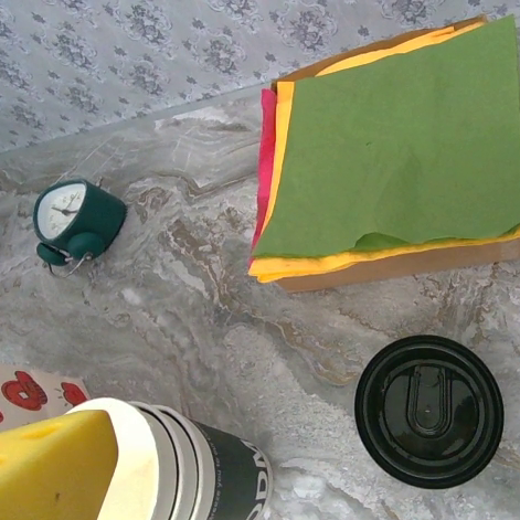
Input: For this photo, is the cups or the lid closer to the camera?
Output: the cups
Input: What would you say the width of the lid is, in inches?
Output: 3.5 in
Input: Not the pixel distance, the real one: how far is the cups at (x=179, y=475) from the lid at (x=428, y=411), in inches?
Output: 6.1 in
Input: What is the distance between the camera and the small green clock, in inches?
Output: 18.2 in
